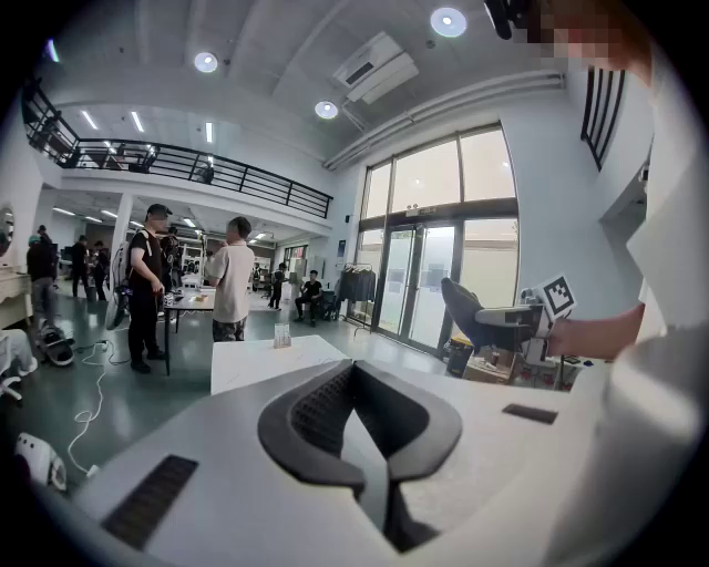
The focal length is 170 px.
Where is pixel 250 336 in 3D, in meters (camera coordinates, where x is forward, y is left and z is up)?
(2.563, 1.756, -1.006)

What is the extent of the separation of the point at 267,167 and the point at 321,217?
206.1 centimetres

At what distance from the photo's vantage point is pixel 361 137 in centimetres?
348.7

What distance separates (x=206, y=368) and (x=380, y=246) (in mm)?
3872

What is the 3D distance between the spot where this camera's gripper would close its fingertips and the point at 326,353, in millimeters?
935

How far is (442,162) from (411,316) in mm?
3273

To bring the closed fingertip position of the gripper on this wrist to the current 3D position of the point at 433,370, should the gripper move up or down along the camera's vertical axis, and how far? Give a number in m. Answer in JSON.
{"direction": "down", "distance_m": 1.353}

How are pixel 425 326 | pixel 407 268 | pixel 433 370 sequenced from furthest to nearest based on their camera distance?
pixel 407 268 → pixel 425 326 → pixel 433 370

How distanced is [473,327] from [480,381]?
176.2cm

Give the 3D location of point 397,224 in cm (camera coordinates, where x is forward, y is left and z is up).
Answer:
(356.4, -101.5, 122.1)

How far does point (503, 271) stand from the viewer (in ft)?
6.785

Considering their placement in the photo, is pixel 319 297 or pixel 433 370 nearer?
pixel 433 370

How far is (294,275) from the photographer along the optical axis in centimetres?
537.1

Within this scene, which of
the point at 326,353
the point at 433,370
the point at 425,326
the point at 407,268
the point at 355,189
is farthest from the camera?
the point at 355,189

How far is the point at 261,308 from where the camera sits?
4.564m

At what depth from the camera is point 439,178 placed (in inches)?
113.62

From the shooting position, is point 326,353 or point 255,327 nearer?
point 326,353

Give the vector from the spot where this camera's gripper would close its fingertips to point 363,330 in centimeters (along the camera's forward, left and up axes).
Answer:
(367.0, -27.4, -116.3)

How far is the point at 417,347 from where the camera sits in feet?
9.651

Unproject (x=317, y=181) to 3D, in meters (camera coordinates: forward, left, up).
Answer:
(4.770, 1.085, 3.086)

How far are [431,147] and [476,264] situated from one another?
9.241 feet

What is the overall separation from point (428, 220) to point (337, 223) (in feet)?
8.684

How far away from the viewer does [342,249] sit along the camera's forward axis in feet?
14.495

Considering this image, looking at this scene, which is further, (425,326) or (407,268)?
(407,268)

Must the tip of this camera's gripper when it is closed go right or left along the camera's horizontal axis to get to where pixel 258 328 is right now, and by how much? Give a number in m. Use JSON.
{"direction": "left", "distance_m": 1.870}

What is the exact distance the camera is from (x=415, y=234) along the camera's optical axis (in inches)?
126.71

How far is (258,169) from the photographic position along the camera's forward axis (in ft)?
11.273
